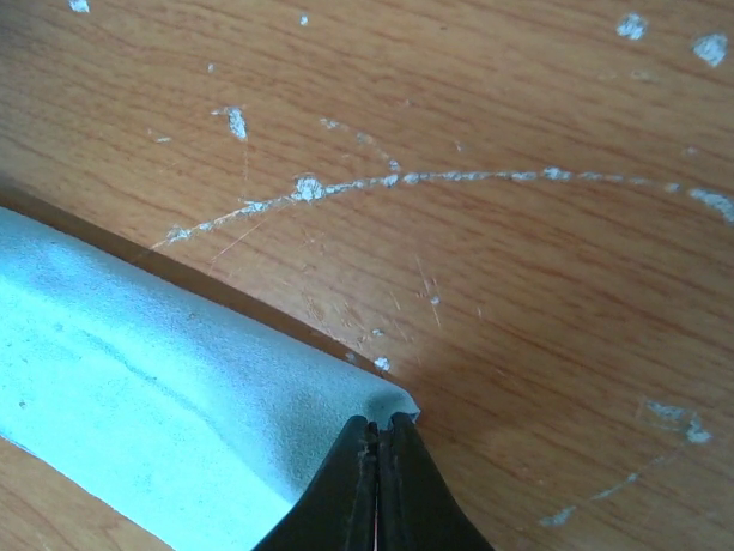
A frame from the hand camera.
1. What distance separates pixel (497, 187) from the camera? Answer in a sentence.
The distance from the camera to pixel (497, 187) is 8.4 centimeters.
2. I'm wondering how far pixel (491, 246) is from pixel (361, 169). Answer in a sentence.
Pixel (361, 169) and pixel (491, 246) are 2.9 centimeters apart.
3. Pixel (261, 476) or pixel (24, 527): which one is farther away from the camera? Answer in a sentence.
Depth comparison of pixel (261, 476) and pixel (24, 527): the farther is pixel (24, 527).
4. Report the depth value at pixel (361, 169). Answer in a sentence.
The depth of pixel (361, 169) is 9.1 centimeters.
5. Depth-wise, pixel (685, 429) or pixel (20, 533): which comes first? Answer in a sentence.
Of pixel (685, 429) and pixel (20, 533), the lower depth value goes to pixel (685, 429).
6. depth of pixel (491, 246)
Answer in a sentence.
The depth at pixel (491, 246) is 8.6 centimeters.
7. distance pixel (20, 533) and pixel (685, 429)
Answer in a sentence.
The vector from pixel (20, 533) to pixel (685, 429) has a length of 17.2 centimeters.
